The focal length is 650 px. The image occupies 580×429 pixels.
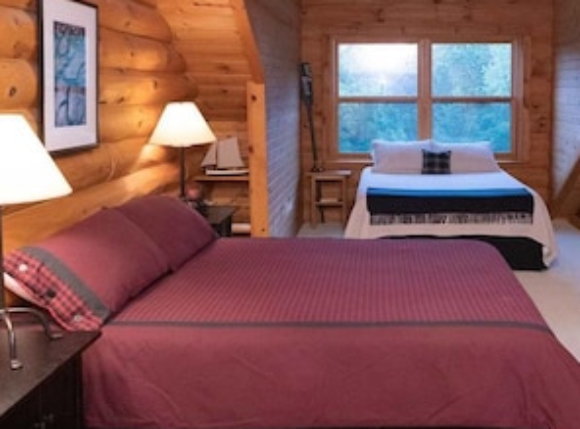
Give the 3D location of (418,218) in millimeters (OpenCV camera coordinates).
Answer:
(999, 27, 4936)

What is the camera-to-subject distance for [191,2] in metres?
3.81

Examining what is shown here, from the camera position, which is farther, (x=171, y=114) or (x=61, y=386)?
(x=171, y=114)

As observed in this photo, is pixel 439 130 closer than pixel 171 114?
No

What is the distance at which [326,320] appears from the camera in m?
2.25

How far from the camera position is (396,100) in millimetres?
6705

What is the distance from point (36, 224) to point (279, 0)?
316 centimetres

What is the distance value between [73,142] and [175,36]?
136cm

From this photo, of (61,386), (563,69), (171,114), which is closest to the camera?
(61,386)

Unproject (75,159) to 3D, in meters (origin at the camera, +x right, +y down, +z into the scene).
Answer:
(-0.94, -0.26, 3.07)

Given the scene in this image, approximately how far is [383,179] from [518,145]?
1927 millimetres

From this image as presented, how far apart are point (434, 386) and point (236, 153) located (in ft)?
8.44

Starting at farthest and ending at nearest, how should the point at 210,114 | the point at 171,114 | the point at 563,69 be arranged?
the point at 563,69, the point at 210,114, the point at 171,114

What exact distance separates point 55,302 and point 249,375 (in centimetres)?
69

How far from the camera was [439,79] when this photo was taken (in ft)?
21.6

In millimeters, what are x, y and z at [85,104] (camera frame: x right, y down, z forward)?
(-912, -510, 3082)

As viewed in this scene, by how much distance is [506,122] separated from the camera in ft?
21.7

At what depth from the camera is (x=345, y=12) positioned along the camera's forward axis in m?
6.51

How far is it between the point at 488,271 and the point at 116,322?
1.45 metres

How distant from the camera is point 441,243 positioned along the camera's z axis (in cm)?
318

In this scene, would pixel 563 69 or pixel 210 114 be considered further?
pixel 563 69

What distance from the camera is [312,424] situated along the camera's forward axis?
213cm

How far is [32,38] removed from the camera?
2638mm
